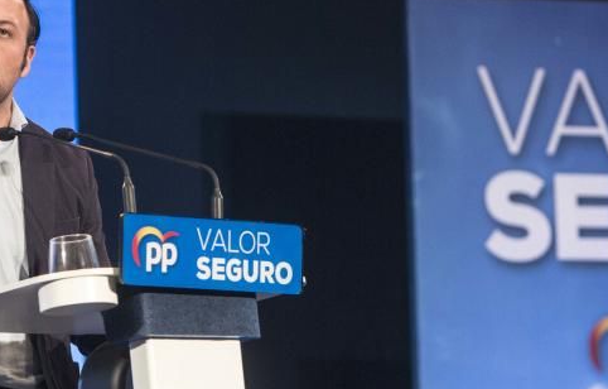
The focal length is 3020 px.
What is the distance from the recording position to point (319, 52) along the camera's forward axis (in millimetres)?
10516

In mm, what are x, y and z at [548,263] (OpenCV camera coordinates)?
(845, 238, 10446)

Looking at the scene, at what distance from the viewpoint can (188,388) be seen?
175 inches

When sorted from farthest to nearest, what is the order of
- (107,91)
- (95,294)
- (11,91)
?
(107,91) > (11,91) > (95,294)

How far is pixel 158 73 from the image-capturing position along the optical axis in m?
10.1

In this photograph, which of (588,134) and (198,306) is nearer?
(198,306)

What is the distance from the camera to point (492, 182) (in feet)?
34.2

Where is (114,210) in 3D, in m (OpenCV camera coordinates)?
(-0.61, 0.05, 9.68)

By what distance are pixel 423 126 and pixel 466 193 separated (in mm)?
273

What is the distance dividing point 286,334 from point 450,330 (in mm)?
562

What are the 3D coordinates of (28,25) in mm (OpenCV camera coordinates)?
(-569, -348, 6243)

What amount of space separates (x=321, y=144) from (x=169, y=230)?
600 centimetres

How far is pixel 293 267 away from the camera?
4.66m

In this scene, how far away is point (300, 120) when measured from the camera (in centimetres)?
1040

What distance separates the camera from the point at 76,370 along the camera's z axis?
5.81m

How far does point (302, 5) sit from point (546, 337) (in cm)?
143

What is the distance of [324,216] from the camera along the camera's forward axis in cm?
1028

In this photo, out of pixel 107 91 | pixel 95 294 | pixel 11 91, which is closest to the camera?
pixel 95 294

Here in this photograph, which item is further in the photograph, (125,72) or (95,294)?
(125,72)

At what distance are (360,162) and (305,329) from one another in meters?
0.67

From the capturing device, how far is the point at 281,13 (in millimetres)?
10433

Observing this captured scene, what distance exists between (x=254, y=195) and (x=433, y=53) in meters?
0.85

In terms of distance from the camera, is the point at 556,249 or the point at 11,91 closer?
the point at 11,91
